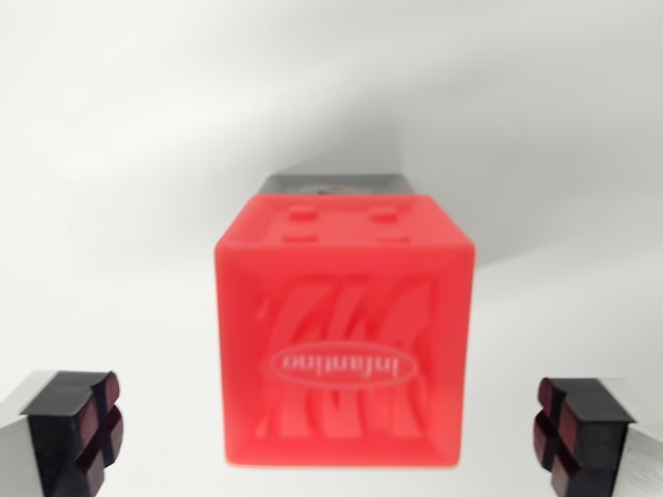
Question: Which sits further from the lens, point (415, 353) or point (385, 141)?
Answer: point (385, 141)

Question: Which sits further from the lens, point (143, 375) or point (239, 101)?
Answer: point (143, 375)

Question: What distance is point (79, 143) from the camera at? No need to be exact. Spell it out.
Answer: two hundred five millimetres

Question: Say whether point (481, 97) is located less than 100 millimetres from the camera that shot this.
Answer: no

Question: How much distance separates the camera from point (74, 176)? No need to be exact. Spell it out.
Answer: two hundred nine millimetres

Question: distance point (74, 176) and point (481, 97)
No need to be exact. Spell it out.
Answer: one hundred sixty-one millimetres

